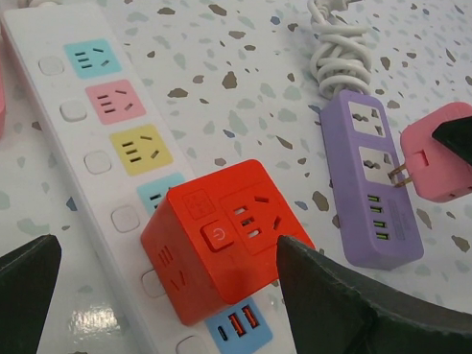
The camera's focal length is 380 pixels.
A laser rangefinder at the camera fires one pulse that strikes both the plug and the red cube adapter. Does the reflection off the plug come back earlier? no
Would pulling the red cube adapter toward the purple power strip at (373, 189) mean dragging it to the left in the image? no
In which direction, rightward or leftward from the camera, would a sideways sweep of the plug bring it into contact with the purple power strip at (373, 189)? leftward
If an ultrasonic sensor beside the lens pinged both, which echo would return last: the red cube adapter or the plug? the plug
If the image were flipped left-to-right, on which side of the red cube adapter would the plug be, left or right? left
Turned upside down, would this picture show the long white power strip at (28, 35) on the gripper's left? no
